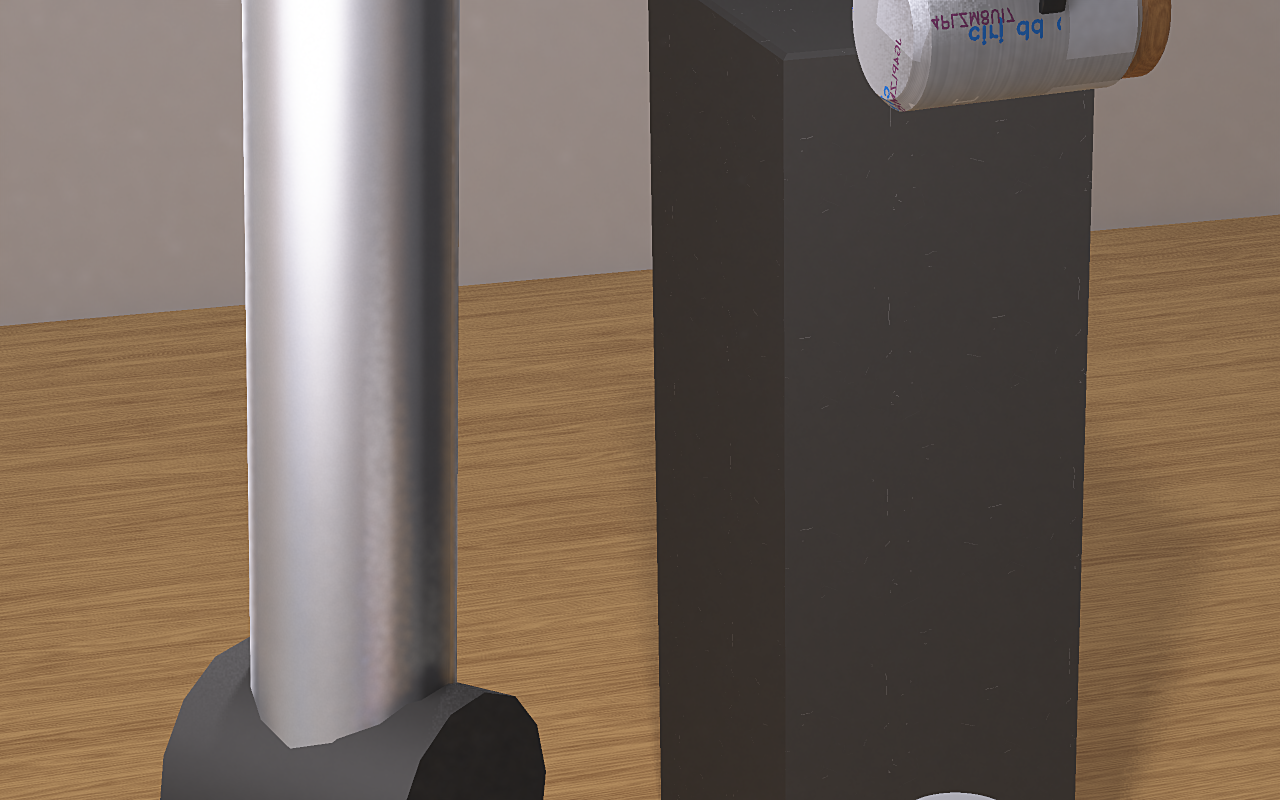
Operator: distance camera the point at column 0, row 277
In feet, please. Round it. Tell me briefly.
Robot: Roughly 14 feet.
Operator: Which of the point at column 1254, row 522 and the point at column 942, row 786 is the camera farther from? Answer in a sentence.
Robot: That would be the point at column 1254, row 522.
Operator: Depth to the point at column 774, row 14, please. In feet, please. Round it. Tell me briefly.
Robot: Approximately 8 feet.
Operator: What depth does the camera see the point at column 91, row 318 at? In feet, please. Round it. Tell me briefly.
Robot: 15 feet, roughly.
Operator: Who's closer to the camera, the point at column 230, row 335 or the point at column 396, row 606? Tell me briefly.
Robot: the point at column 396, row 606
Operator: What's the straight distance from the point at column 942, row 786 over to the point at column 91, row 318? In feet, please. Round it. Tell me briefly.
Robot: Somewhere around 7 feet.
